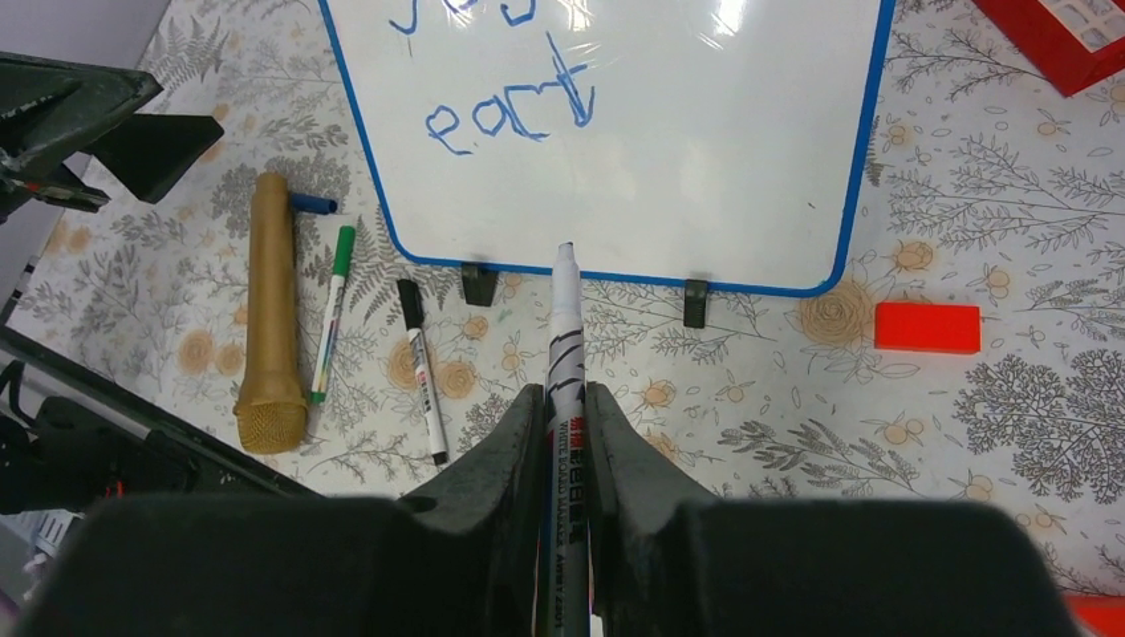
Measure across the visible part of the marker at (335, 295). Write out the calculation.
True size ≈ 14.3 cm
Endpoints: (317, 402), (348, 225)
Apparent size = √((348 − 317)² + (402 − 225)²) = 180 px
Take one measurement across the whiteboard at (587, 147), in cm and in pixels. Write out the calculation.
True size ≈ 29.6 cm
Endpoints: (365, 147), (865, 147)
Apparent size = 865 − 365 = 500 px
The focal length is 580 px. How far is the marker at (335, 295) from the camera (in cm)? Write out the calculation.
Depth = focal length × true size ÷ apparent size = 580 × 14.3 ÷ 180 = 46.1 cm
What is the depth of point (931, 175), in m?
0.35
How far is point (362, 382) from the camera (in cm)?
43.3
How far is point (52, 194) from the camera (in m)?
0.33
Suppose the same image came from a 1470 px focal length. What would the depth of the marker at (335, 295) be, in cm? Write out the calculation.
Depth = focal length × true size ÷ apparent size = 1470 × 14.3 ÷ 180 = 116.8 cm
